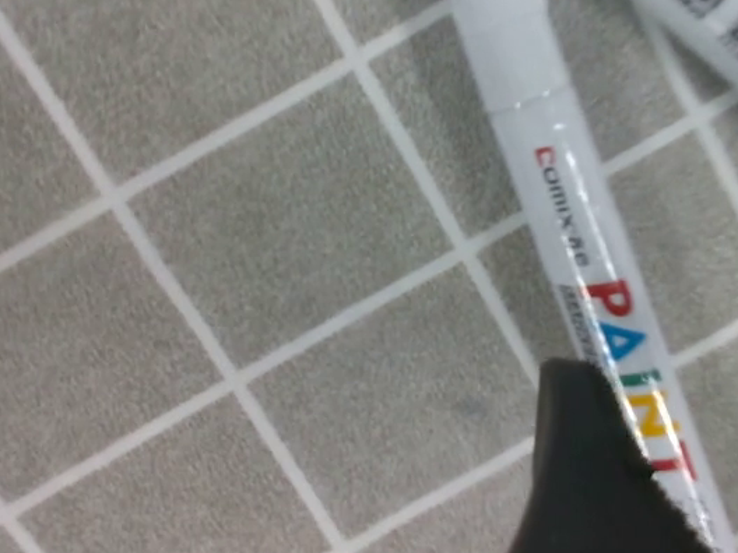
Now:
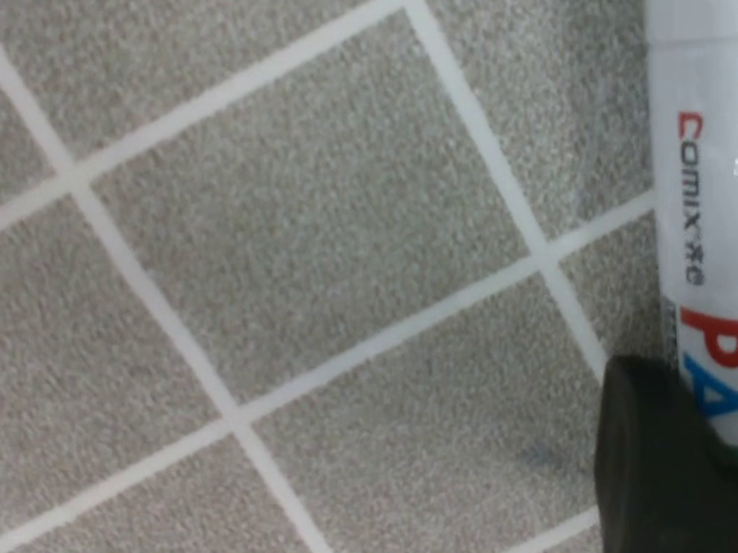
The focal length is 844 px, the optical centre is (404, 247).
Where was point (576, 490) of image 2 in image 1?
[499, 434]
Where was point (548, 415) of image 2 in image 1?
[473, 373]
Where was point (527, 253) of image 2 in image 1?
[452, 248]
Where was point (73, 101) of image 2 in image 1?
[114, 142]
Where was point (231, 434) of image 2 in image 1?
[231, 393]
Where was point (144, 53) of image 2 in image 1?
[166, 107]
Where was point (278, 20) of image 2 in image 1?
[263, 81]
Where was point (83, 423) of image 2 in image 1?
[117, 386]
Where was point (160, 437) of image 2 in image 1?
[176, 396]
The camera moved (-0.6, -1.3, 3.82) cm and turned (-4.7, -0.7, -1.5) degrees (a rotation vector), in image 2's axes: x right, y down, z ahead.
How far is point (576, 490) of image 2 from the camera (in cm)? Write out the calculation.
In image 1: (499, 434)
Lens distortion: small
With the camera's turn undone = (499, 434) rotated by (4.7, 0.7, 1.5) degrees = (504, 365)
Shift in y = 365 - 490 = -125 px
Pixels from centre = 365 - 247 = 118 px
Depth = (focal length * move down - pixels from centre * move ahead) / shift = (844 * (-1.3) - 118 * 3.82) / (-125) = (-1097.2 - 450.76) / (-125) = -1547.96 / (-125) = 12.4 cm
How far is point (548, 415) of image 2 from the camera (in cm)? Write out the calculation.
In image 1: (473, 373)
Lens distortion: small
With the camera's turn undone = (473, 373) rotated by (4.7, 0.7, 1.5) degrees = (480, 305)
Shift in y = 305 - 415 = -110 px
Pixels from centre = 305 - 247 = 58 px
Depth = (focal length * move down - pixels from centre * move ahead) / shift = (844 * (-1.3) - 58 * 3.82) / (-110) = (-1097.2 - 221.56) / (-110) = -1318.76 / (-110) = 12.0 cm
